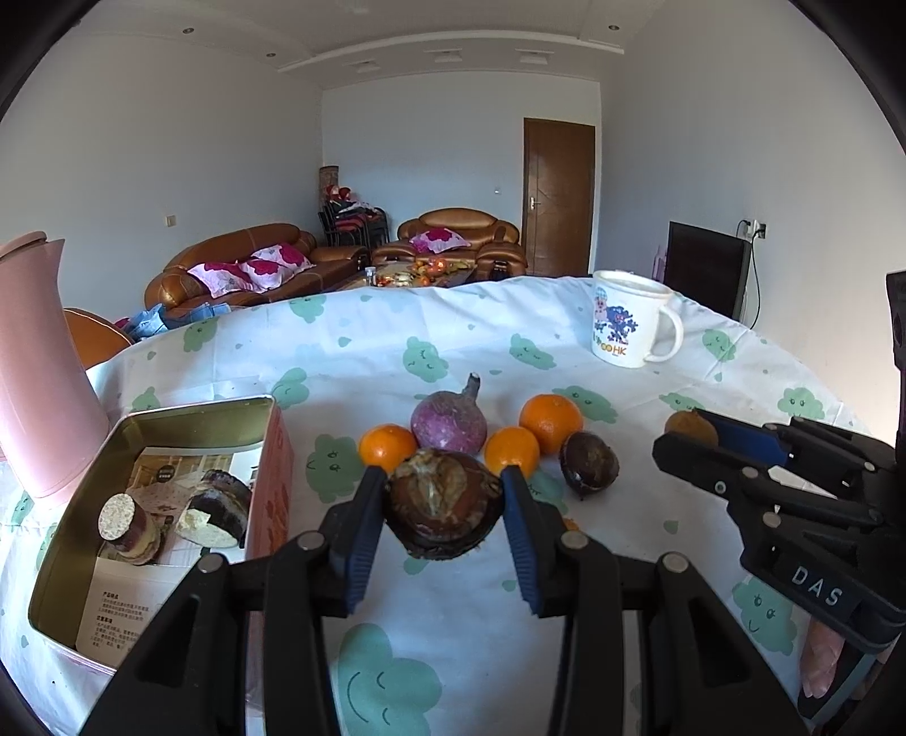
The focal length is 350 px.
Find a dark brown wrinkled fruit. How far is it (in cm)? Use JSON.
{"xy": [441, 499], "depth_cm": 10.2}
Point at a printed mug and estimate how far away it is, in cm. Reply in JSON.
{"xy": [630, 302], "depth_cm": 32.1}
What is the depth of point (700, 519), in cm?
17.2
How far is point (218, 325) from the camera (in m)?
0.33
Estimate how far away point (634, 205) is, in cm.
258.0
